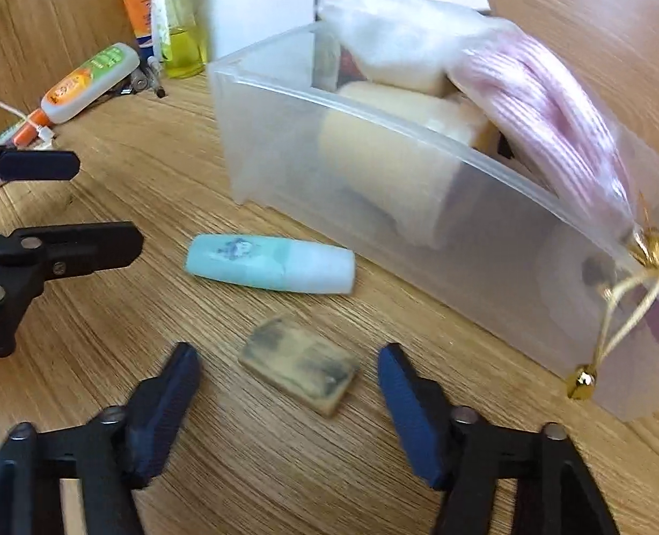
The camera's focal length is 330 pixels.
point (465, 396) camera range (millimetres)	116
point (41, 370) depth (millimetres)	101
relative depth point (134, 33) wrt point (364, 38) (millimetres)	144
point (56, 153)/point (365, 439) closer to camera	point (365, 439)
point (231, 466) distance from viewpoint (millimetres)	95
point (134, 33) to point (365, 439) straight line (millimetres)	416
